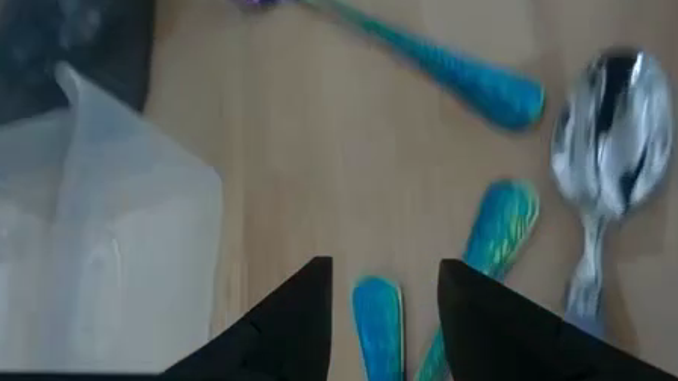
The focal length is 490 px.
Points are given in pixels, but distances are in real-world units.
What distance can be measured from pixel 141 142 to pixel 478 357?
235 mm

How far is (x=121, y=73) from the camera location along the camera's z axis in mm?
271

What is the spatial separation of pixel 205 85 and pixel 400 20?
0.11 meters

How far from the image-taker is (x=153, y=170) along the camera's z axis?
0.850ft

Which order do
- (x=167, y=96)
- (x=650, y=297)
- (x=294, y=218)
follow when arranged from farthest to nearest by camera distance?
(x=167, y=96) → (x=294, y=218) → (x=650, y=297)

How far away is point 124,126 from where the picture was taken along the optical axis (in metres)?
0.28

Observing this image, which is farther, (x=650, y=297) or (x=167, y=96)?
(x=167, y=96)

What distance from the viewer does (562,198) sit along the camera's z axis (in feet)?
0.54

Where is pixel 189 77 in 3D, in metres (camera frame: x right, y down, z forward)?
(-0.080, -0.061, 0.267)

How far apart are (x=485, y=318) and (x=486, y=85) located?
127mm

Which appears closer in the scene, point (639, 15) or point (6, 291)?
point (639, 15)

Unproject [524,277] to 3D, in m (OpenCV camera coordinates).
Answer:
(0.062, 0.029, 0.162)

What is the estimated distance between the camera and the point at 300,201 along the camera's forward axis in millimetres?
211

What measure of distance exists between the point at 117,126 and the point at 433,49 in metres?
0.18

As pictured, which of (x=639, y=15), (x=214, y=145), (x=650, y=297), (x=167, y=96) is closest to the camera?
(x=650, y=297)

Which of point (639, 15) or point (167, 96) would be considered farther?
point (167, 96)

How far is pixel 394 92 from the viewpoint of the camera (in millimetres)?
206

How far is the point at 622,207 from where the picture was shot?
0.489 feet

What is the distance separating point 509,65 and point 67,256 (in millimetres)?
246

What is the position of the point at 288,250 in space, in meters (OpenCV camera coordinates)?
(-0.021, 0.025, 0.207)

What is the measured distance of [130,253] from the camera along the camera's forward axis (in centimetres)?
25.0

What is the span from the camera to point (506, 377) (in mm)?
72
